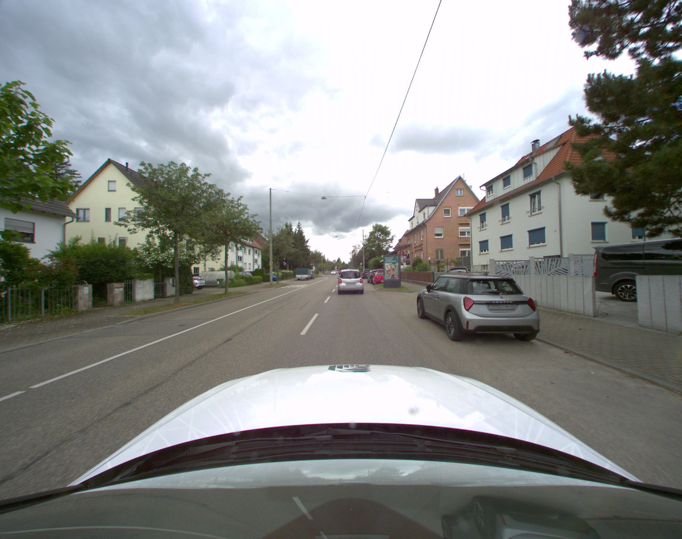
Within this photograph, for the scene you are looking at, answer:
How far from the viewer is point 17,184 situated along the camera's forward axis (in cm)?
761

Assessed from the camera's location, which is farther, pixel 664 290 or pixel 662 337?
pixel 664 290

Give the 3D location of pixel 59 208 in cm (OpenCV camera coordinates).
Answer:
(-1963, -402, 1748)

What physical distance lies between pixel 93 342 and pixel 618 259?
1562cm

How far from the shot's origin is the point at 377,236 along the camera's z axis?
65.8m

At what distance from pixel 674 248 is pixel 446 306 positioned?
8.06 m

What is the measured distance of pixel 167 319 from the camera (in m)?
8.73

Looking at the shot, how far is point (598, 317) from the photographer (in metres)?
6.83

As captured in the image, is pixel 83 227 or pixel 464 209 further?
pixel 464 209

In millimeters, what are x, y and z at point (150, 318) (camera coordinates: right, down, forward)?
(-6914, 1780, 9044)

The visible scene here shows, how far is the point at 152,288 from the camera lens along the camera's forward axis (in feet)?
46.7

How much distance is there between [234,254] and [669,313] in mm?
44715

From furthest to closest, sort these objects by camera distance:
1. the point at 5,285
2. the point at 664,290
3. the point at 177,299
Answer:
the point at 177,299
the point at 5,285
the point at 664,290

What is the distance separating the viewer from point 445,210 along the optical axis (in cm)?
3694

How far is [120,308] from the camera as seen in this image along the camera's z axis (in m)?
11.1

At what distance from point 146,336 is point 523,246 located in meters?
25.0

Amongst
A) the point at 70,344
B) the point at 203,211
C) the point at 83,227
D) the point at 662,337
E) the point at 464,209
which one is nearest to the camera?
the point at 662,337

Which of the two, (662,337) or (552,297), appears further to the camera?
(552,297)

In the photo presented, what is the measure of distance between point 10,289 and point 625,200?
17585 mm

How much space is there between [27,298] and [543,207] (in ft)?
94.0

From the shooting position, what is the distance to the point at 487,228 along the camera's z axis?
1028 inches

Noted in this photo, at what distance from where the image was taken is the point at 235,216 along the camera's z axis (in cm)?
1647

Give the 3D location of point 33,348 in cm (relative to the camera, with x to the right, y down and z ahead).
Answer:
(-692, 175, 566)
